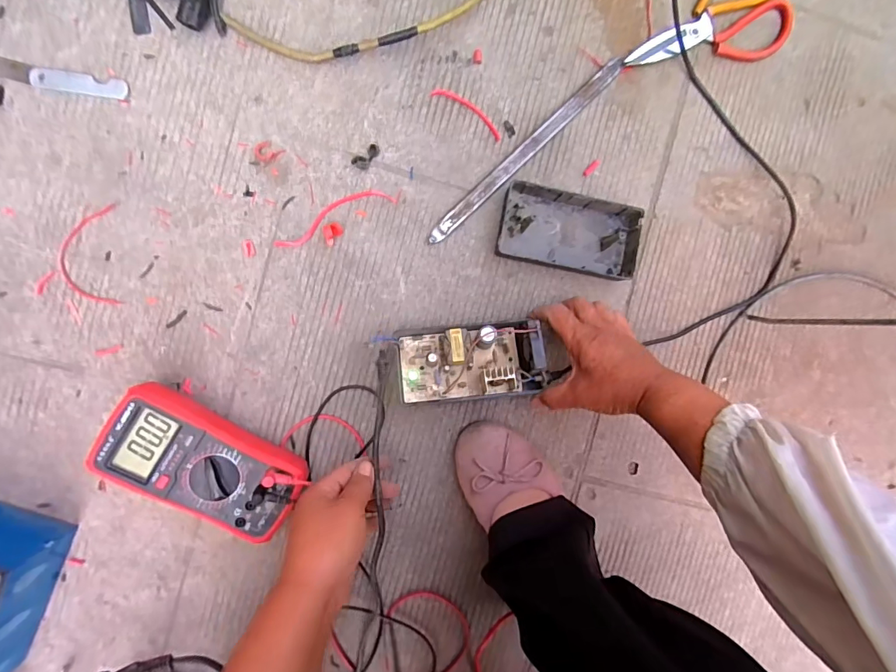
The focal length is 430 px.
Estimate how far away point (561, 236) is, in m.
0.46
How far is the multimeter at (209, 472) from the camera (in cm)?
43.6
